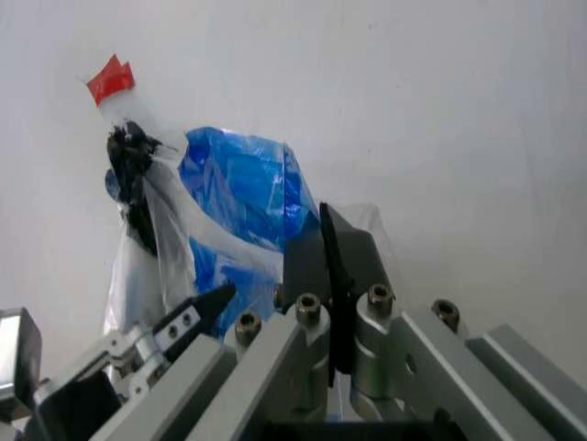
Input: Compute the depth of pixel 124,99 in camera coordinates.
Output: 0.356 meters
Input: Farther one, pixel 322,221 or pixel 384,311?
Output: Pixel 322,221
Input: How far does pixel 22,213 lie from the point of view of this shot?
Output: 0.409 meters
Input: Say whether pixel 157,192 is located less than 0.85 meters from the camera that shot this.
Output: Yes
